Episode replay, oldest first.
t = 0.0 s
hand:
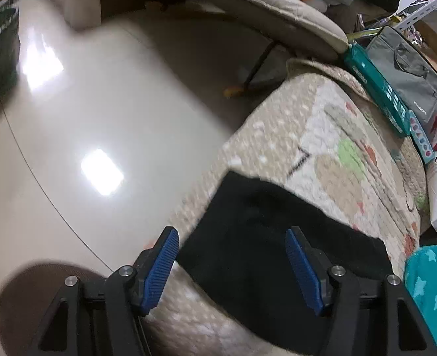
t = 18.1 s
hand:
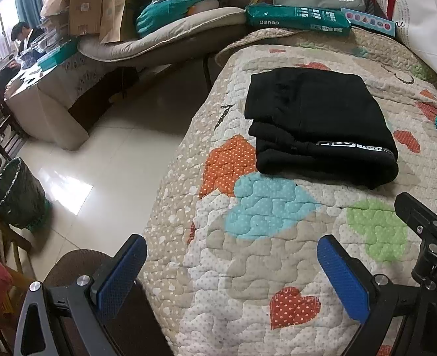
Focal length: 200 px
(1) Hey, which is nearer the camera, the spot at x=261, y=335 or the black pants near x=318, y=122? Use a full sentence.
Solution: Looking at the spot at x=261, y=335 and the black pants near x=318, y=122, what sits nearer the lens is the spot at x=261, y=335.
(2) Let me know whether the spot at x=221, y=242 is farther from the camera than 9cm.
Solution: yes
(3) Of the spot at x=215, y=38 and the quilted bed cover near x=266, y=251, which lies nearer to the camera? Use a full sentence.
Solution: The spot at x=215, y=38 and the quilted bed cover near x=266, y=251 differ in depth, and the closer of them is the quilted bed cover near x=266, y=251.
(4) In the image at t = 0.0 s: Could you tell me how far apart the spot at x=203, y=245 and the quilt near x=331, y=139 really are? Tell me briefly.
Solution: The spot at x=203, y=245 and the quilt near x=331, y=139 are 28.1cm apart.
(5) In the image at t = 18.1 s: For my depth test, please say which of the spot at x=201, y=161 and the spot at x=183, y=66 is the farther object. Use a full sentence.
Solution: Comparing the spot at x=201, y=161 with the spot at x=183, y=66, the object at greater depth is the spot at x=183, y=66.
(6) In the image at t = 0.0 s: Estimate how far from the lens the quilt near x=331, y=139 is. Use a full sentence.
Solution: The quilt near x=331, y=139 has a depth from the camera of 30.9cm.
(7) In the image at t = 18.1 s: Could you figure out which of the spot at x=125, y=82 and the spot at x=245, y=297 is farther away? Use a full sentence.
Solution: Given the spot at x=125, y=82 and the spot at x=245, y=297, the farther one from the lens is the spot at x=125, y=82.
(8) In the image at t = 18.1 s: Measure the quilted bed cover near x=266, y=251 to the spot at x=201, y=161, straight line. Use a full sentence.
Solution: As the crow flies, the quilted bed cover near x=266, y=251 to the spot at x=201, y=161 is 14.8cm.
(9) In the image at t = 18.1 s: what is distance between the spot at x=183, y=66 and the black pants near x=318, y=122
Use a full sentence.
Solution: The straight-line distance between the spot at x=183, y=66 and the black pants near x=318, y=122 is 134.7cm.
